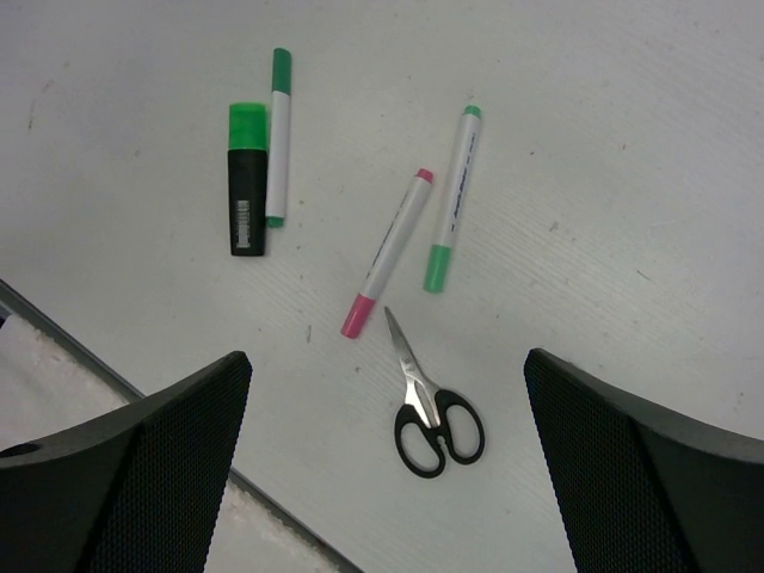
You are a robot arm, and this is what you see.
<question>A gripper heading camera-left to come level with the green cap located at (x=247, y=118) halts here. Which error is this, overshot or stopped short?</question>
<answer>stopped short</answer>
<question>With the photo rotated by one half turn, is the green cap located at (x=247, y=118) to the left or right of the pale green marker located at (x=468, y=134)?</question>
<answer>right</answer>
